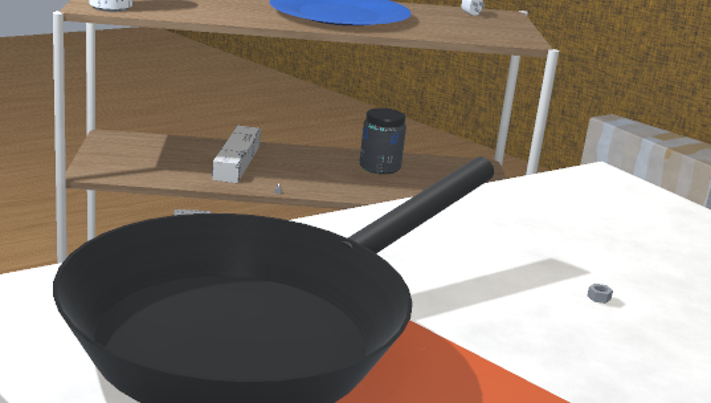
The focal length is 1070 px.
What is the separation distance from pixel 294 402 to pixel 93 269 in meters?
0.20

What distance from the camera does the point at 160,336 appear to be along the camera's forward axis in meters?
0.72

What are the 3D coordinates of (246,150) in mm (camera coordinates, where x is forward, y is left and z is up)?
(1951, 199, 93)

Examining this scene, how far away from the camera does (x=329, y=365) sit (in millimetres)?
710

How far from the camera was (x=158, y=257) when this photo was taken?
79.4cm

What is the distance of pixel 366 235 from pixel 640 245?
0.940ft

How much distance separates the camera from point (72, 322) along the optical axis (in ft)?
2.12

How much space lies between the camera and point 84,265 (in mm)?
737

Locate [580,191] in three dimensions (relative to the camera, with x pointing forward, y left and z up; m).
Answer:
(1.071, -0.220, 0.009)

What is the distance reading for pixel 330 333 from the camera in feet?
2.46

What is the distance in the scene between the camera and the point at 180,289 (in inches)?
30.95

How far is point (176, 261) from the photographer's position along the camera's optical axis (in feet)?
2.63

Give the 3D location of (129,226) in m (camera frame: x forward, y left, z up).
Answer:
(0.783, 0.168, -0.018)

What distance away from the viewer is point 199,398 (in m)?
0.62
